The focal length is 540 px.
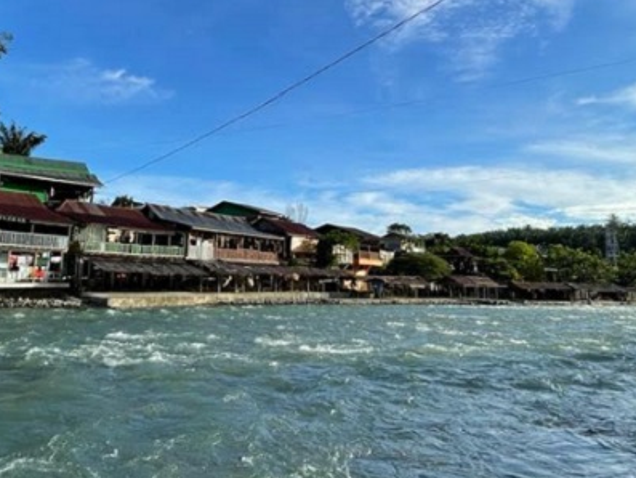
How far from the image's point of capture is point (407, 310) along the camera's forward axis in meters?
37.2

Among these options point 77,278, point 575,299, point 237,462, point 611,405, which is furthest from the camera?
point 575,299

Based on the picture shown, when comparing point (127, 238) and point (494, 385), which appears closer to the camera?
point (494, 385)

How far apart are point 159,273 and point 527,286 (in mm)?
39890

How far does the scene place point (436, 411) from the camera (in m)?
10.9

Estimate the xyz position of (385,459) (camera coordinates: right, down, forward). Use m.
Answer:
(0.84, 3.02, 7.97)

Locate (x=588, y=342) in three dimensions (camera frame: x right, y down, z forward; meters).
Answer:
(10.38, 3.95, 23.55)

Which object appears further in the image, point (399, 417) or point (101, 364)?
point (101, 364)

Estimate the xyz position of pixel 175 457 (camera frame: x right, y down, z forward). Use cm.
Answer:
(-196, 290, 725)

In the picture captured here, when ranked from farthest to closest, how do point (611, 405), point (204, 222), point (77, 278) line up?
point (204, 222) → point (77, 278) → point (611, 405)

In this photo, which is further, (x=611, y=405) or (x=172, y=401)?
(x=611, y=405)

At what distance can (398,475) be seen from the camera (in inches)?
291

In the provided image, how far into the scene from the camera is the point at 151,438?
7885 mm

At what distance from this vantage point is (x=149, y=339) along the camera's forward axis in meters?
16.8

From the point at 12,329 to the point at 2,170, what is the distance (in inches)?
859

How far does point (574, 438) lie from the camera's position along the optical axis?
385 inches

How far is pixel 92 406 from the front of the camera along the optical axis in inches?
362

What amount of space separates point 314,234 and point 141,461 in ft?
134

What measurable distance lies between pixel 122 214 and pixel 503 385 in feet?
84.4

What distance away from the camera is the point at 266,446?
26.2 feet

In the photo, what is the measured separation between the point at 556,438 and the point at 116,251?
85.8 feet

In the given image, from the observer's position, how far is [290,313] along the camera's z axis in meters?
29.7

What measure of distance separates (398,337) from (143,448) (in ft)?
49.5
